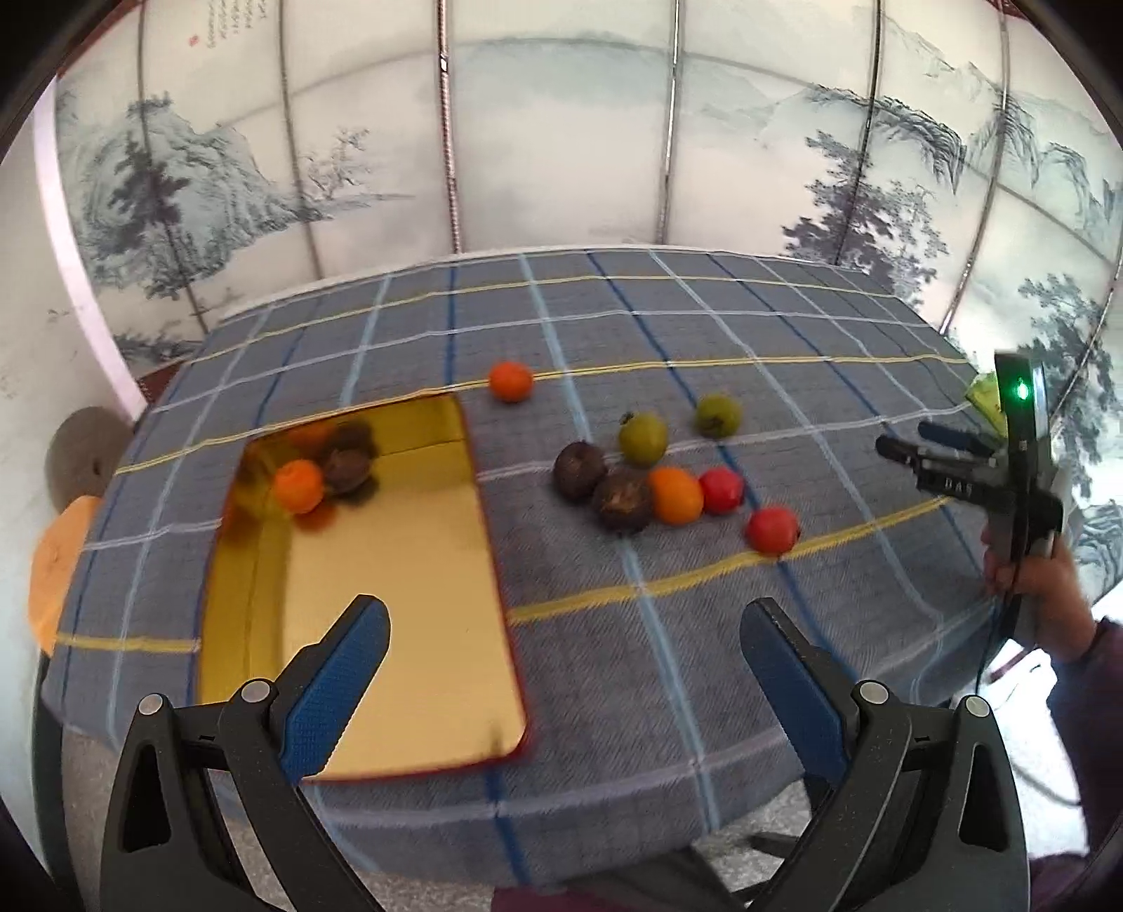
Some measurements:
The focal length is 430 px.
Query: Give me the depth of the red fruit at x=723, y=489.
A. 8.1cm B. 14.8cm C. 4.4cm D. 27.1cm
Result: D
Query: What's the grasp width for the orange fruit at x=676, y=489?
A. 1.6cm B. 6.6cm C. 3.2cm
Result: C
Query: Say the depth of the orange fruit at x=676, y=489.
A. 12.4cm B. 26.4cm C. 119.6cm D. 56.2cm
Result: B
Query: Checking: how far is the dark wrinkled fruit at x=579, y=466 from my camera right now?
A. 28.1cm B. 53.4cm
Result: A
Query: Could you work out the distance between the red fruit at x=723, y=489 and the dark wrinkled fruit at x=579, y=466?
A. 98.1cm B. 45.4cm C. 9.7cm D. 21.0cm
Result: C
